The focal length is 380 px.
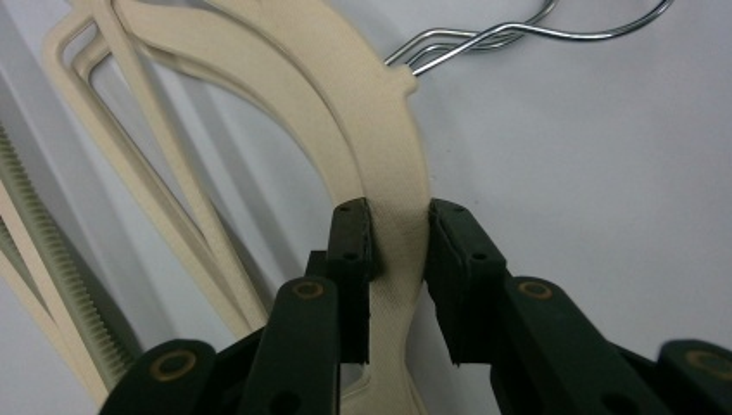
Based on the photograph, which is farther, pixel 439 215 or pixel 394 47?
pixel 394 47

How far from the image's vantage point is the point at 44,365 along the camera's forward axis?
13.7 cm

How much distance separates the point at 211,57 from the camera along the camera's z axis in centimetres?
9.9

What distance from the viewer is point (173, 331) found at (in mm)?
132

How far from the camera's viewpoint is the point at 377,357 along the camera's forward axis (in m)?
0.100

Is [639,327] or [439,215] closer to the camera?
[439,215]

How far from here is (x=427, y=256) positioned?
9.5cm

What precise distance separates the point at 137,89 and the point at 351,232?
7.6 cm

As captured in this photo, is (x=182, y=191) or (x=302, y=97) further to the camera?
(x=182, y=191)

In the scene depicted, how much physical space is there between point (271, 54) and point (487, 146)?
0.230ft

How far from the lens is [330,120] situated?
0.098m

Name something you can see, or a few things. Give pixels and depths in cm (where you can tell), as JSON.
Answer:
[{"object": "hooks", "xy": [484, 35], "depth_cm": 11.8}, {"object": "cream hanger", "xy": [380, 146]}]

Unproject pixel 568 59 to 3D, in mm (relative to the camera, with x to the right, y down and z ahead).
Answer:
(63, -46, 116)

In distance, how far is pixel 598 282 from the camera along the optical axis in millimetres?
118

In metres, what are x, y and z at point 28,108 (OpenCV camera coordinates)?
(-0.121, -0.036, 0.134)

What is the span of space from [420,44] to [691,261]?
10.8 cm

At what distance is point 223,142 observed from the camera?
0.128 meters

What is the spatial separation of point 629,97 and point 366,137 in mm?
85
